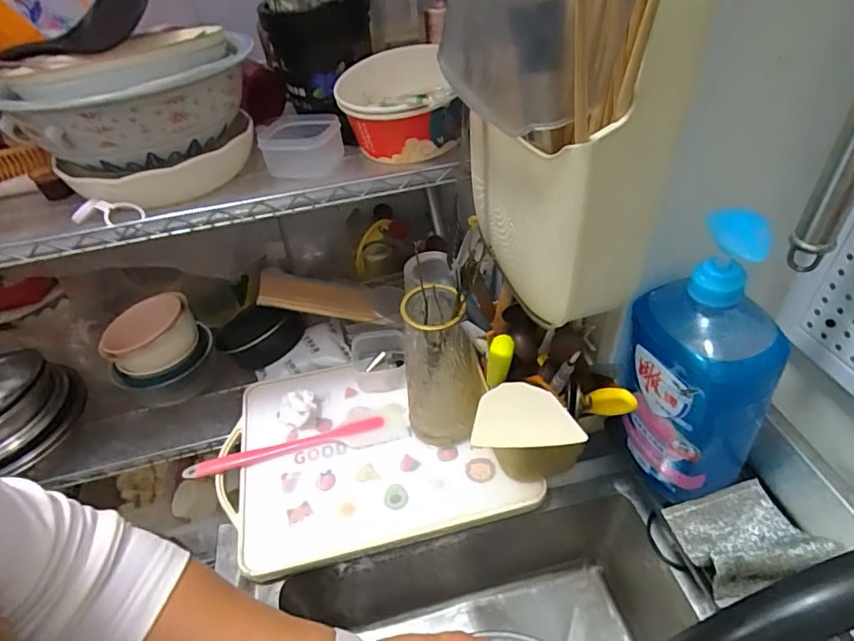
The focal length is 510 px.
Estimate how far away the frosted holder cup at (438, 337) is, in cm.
57.8
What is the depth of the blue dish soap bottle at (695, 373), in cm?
42.5
